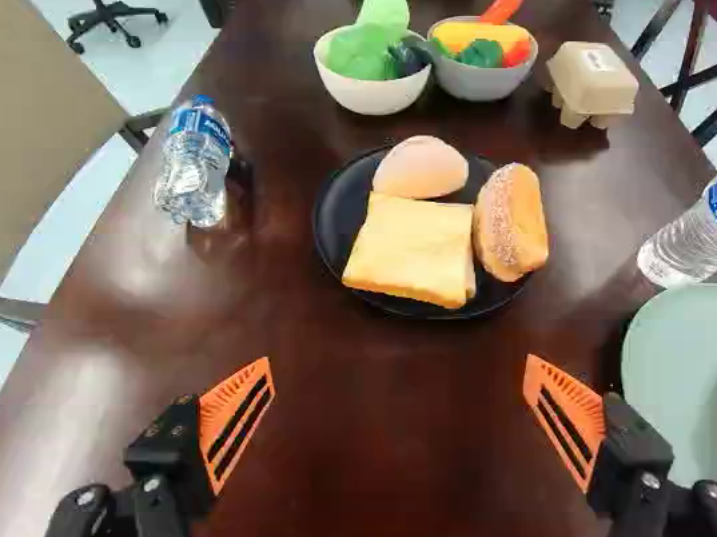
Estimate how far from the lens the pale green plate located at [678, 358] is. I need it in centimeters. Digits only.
29.0
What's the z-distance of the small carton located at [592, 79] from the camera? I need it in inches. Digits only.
16.9
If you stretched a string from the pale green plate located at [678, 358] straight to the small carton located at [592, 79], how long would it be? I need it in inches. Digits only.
14.9
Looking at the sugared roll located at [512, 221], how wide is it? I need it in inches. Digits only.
2.8
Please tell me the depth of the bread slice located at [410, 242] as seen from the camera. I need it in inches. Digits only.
11.8
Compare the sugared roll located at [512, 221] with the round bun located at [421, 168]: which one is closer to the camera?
sugared roll
